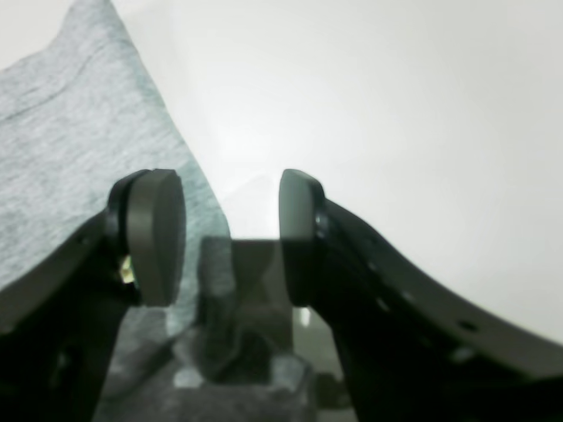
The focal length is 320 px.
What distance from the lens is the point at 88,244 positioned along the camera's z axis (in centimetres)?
7.3

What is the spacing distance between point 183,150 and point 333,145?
0.069 metres

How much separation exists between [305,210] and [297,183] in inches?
0.45

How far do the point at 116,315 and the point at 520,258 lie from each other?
16.1cm

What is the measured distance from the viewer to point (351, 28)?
15.4 centimetres

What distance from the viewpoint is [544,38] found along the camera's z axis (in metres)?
0.154

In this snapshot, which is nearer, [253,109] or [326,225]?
[326,225]

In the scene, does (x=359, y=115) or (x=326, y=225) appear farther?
(x=359, y=115)

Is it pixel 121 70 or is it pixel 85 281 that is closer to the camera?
pixel 85 281

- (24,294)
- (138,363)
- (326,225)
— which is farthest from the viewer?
(138,363)

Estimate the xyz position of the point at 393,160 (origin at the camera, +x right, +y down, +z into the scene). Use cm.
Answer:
(5.0, -2.3, 15.1)

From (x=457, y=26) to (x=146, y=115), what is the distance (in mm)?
148

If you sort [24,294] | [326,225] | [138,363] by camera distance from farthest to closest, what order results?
[138,363] > [326,225] > [24,294]

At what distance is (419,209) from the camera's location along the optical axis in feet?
0.493

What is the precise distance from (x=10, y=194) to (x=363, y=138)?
0.559 ft

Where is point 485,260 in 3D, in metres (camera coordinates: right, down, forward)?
(0.087, 0.021, 0.149)

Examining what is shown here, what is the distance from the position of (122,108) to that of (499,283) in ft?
0.611

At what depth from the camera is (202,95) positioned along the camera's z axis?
14.8cm

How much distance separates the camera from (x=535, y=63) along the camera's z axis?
0.153 m

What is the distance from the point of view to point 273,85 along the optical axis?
0.151 meters

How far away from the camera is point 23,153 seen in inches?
5.66

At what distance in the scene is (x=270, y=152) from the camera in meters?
0.149

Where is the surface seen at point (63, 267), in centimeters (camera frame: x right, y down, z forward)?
(-4.7, 1.2, 6.5)
